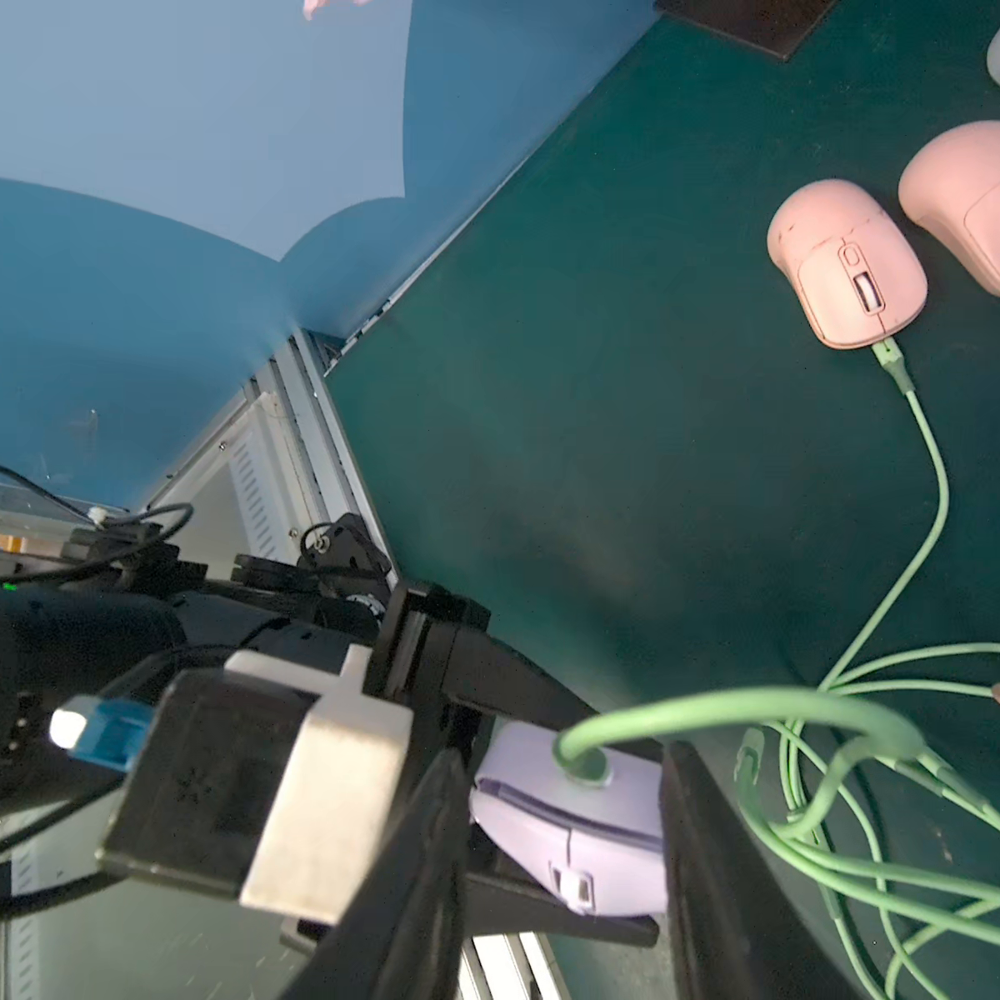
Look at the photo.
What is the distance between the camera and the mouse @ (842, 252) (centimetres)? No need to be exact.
31 cm
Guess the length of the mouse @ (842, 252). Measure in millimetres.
97 mm
